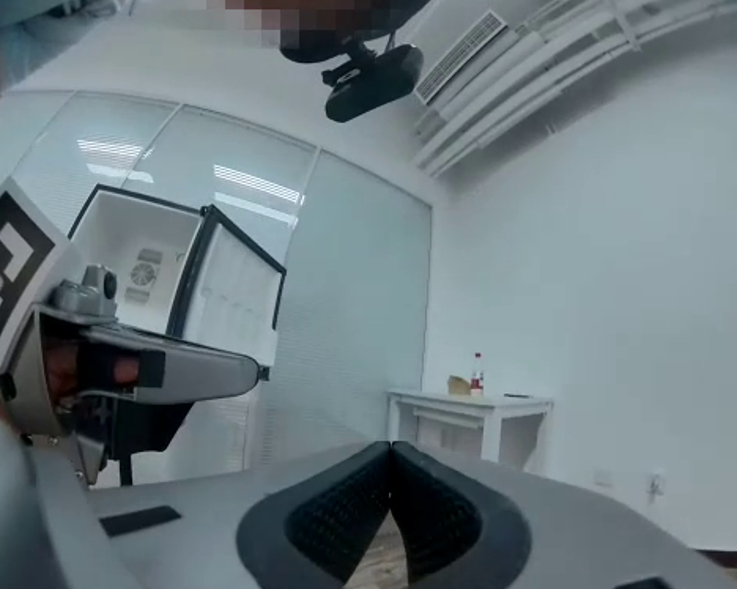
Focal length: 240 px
<question>Tell me the distance from the camera to point [493, 144].
(a) 381.6 cm
(b) 763.1 cm
(c) 190.9 cm
(d) 1525.8 cm</question>
<answer>c</answer>
<question>distance camera point [208, 186]
(a) 62.6 cm
(b) 126.1 cm</question>
<answer>b</answer>
<question>Say how far the small bottle @ [477, 375] is from point [566, 470].
(a) 32.4 cm
(b) 7.0 cm
(c) 69.7 cm
(d) 15.0 cm</question>
<answer>c</answer>
<question>How far away from the viewer does the small bottle @ [477, 375] sit?
(a) 54.2 cm
(b) 448.7 cm
(c) 109.7 cm
(d) 221.9 cm</question>
<answer>c</answer>
<question>What's the distance from my viewpoint to point [566, 470]?
(a) 156.6 cm
(b) 323.5 cm
(c) 668.0 cm
(d) 75.8 cm</question>
<answer>d</answer>
<question>How far off is point [262, 344] from point [333, 266]?
(a) 81.1 cm
(b) 128.8 cm</question>
<answer>a</answer>
<question>Compare the depth of point [333, 266] and point [232, 344]. Which is farther?
(a) point [333, 266]
(b) point [232, 344]</question>
<answer>a</answer>
